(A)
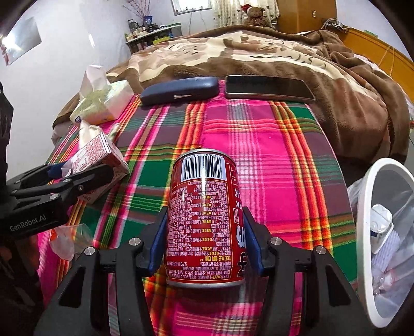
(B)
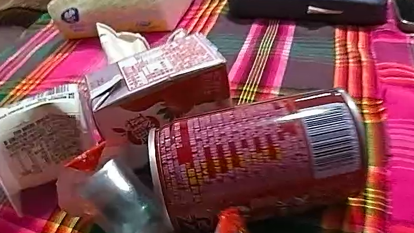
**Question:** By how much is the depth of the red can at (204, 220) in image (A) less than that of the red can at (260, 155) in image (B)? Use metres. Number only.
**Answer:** 0.050

